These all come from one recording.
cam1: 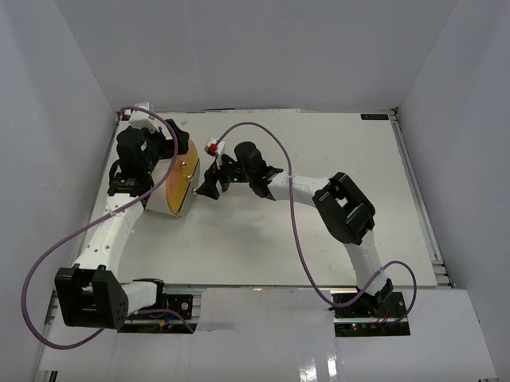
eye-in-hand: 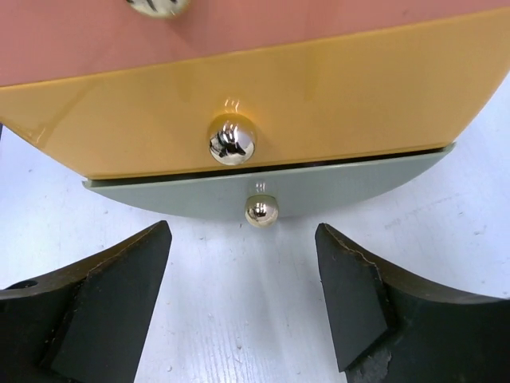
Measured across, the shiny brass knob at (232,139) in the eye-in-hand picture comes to 0.017 metres.
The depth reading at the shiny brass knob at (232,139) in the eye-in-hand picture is 0.116 metres.
